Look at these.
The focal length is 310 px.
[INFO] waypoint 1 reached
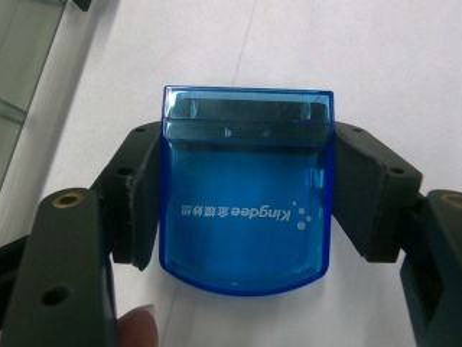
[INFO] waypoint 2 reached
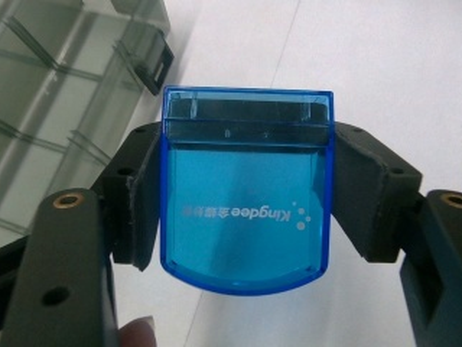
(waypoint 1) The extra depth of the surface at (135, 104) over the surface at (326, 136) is 2.9 centimeters.
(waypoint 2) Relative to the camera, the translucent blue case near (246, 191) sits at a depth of 8.4 centimeters.
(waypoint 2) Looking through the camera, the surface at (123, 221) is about 7.2 centimeters away.
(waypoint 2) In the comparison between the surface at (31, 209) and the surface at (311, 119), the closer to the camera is the surface at (311, 119).
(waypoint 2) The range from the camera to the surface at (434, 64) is 18.1 centimeters.
